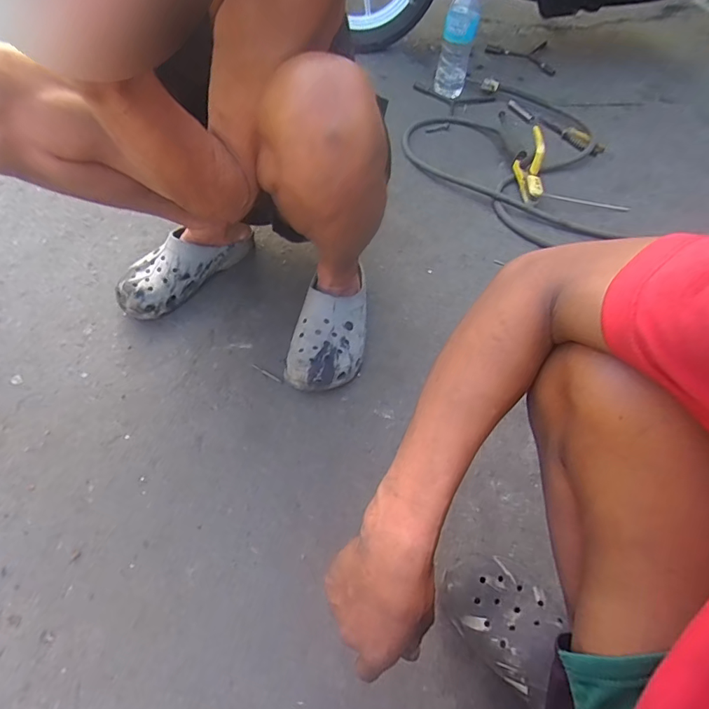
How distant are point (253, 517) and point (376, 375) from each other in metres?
0.286

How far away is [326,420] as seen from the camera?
69.8 centimetres

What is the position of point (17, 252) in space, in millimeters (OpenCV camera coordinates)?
(-636, -193, 870)

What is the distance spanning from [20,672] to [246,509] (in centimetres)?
28.4

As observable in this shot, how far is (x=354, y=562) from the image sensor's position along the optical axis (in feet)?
1.111

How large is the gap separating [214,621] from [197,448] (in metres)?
0.223

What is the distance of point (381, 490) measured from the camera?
1.119ft

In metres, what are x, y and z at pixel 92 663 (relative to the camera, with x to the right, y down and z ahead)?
(-0.291, 0.343, 0.510)

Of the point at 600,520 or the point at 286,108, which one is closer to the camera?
the point at 600,520

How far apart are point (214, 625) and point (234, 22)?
0.615 meters

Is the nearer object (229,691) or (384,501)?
(384,501)

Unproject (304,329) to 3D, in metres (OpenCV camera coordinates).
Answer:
(-0.079, -0.039, 0.722)

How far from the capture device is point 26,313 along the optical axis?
2.598ft

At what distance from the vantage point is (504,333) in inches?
12.58

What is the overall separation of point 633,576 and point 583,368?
136 millimetres

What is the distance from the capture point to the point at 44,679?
500 millimetres

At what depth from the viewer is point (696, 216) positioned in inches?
44.53

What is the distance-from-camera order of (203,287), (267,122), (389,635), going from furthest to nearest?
(203,287) > (267,122) > (389,635)

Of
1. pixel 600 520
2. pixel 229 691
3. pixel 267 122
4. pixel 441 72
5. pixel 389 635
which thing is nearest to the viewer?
pixel 600 520

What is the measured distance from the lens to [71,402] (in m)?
0.696

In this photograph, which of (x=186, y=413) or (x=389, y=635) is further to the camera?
(x=186, y=413)

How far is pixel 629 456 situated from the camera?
27.4 cm

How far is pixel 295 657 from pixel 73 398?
485 mm
